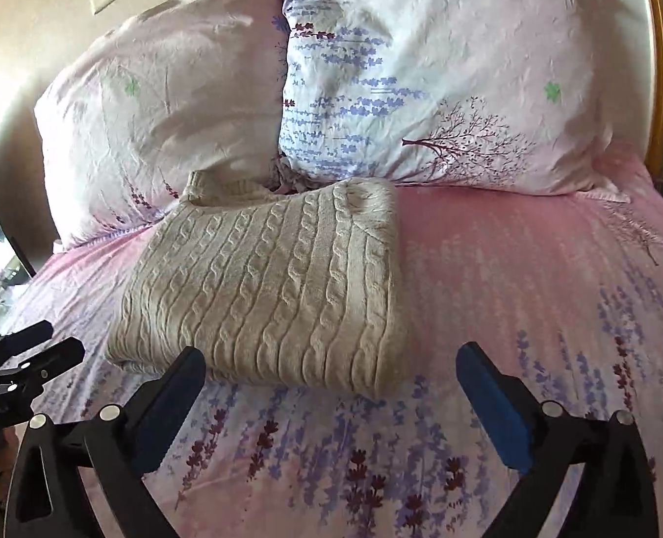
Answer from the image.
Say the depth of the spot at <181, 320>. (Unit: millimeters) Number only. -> 173
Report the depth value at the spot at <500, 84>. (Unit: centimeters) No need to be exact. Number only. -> 22
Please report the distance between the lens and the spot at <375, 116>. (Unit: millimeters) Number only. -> 280
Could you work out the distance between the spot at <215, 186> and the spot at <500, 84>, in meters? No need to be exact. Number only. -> 0.34
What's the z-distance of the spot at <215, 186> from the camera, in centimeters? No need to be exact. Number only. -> 34
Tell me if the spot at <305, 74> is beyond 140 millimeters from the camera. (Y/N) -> Y
